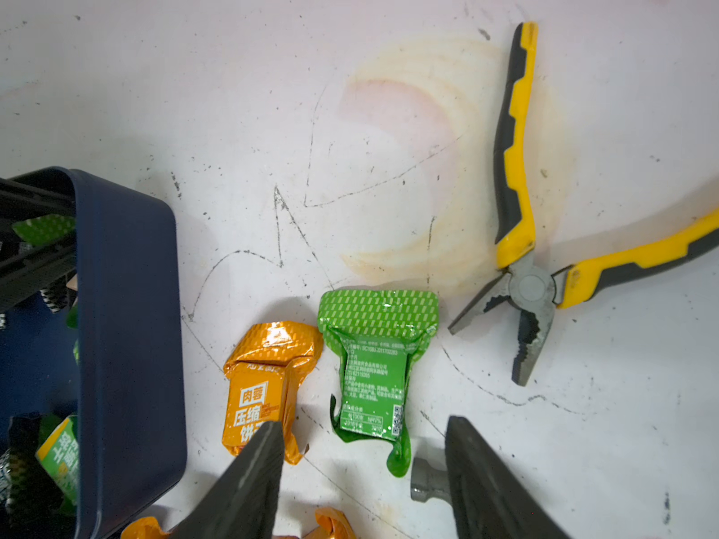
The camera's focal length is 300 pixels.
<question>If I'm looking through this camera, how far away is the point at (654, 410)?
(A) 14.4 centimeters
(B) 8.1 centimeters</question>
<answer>(A)</answer>
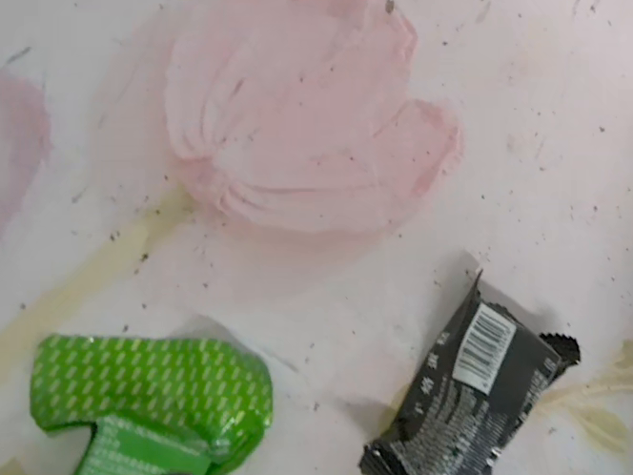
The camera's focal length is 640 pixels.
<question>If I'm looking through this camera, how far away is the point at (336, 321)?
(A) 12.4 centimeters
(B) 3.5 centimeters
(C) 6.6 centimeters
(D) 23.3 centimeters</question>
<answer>(D)</answer>
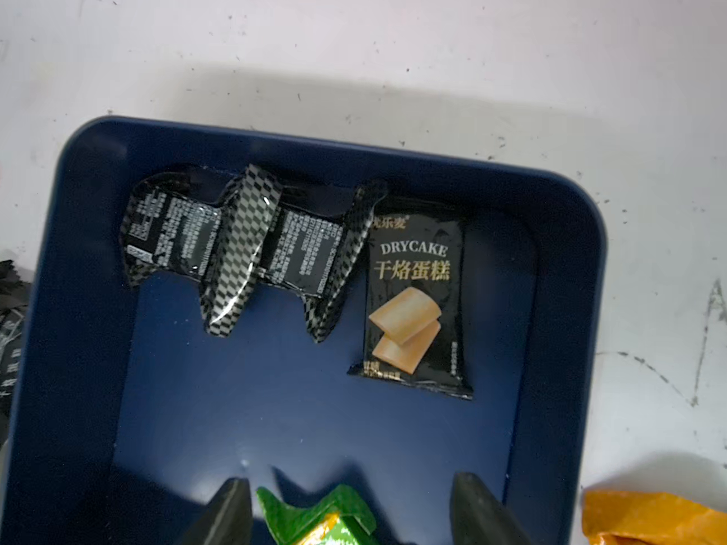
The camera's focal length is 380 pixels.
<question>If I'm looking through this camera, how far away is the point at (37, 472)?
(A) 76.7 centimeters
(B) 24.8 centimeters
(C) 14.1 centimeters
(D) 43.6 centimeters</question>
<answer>(C)</answer>
